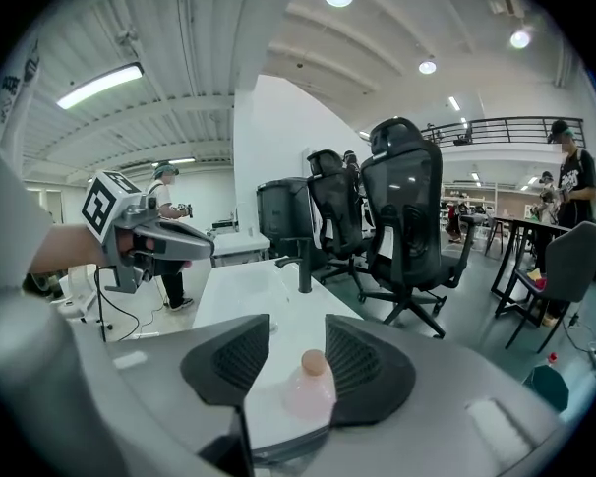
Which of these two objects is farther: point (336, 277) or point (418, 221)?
point (336, 277)

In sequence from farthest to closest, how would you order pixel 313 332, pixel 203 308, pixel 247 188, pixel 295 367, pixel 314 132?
pixel 314 132 → pixel 247 188 → pixel 203 308 → pixel 313 332 → pixel 295 367

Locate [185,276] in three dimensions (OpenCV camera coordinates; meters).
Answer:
(-1.971, 0.663, 2.177)

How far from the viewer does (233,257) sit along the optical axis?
107.3cm

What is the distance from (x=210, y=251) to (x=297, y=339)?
26.4 cm

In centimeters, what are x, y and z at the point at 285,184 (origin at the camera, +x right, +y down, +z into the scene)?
(-11.9, -53.0, 140.1)

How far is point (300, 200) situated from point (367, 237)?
0.735 m

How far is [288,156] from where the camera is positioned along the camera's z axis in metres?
2.546

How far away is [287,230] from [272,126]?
2130 millimetres

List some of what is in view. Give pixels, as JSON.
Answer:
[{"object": "bottle", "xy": [312, 385]}]

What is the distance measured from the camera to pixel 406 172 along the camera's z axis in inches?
21.21

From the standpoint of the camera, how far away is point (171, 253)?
0.155 metres

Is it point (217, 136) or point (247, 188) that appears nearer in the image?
point (247, 188)

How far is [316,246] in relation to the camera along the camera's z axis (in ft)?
5.509

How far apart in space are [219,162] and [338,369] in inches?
207.24

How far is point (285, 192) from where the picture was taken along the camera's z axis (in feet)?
4.645

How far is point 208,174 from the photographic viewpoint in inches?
156.74

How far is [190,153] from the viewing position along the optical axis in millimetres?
3012
